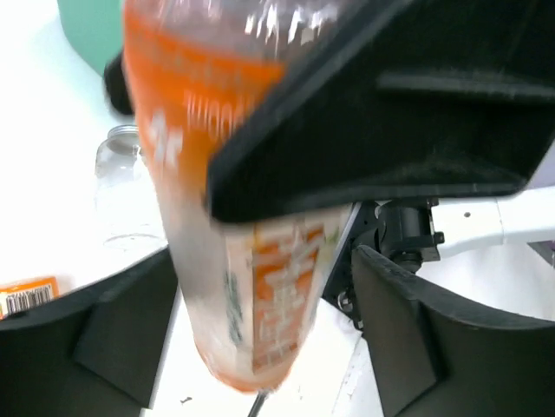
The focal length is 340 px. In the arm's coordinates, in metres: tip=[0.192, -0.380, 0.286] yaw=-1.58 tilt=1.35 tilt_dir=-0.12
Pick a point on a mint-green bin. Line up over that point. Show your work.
Mint-green bin: at (91, 22)
Going straight down, the gripper lands at: (266, 250)
Error right in the image ≈ -0.133 m
Error up in the image ≈ 0.284 m
Image right, in the arm's axes = (cos(yaw), sin(yaw)) = (cos(-1.58), sin(-1.58)) = (-0.009, -1.000)
Image up, in the arm's axes = (-sin(yaw), cos(yaw)) = (1.000, -0.009)
Move = error right × image right + error up × image up = -0.133 × (-0.009, -1.000) + 0.284 × (1.000, -0.009) = (0.285, 0.130) m
Goal = tip + move = (0.192, -0.380) + (0.285, 0.130) = (0.477, -0.250) m
Length of the move = √(0.285² + 0.130²) = 0.313 m
Lined up to begin with (within 0.02 m)? 0.313 ≥ 0.02, so no
